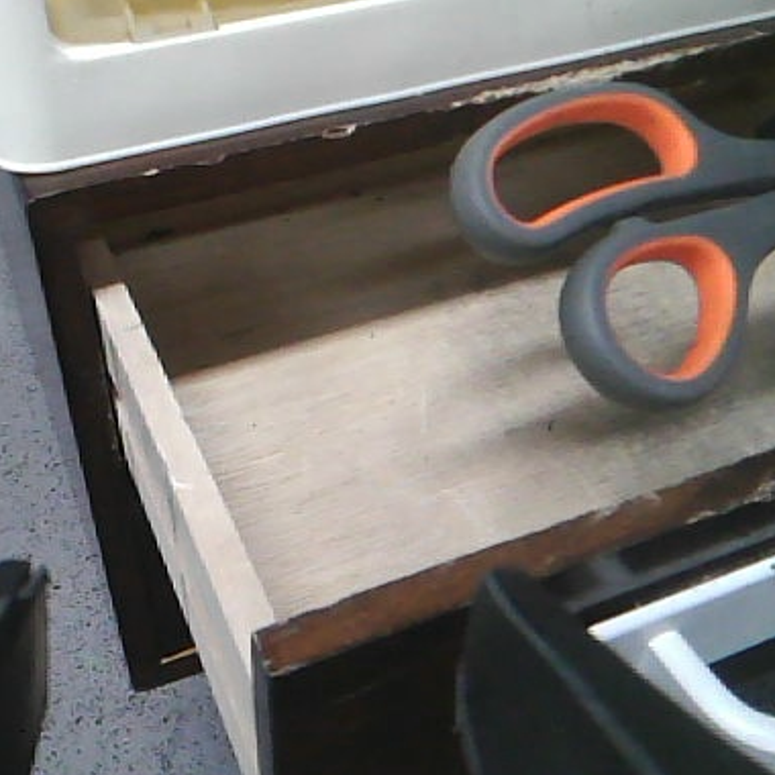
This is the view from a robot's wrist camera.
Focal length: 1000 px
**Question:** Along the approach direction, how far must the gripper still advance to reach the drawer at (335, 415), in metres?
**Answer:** In the gripper's forward direction, the gap from the tips to the drawer at (335, 415) measures 0.178 metres.

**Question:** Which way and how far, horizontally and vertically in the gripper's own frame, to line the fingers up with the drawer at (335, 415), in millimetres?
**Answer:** The in-plane displacement from the gripper axis to the drawer at (335, 415) amounts to 26 millimetres to the right and 53 millimetres down.

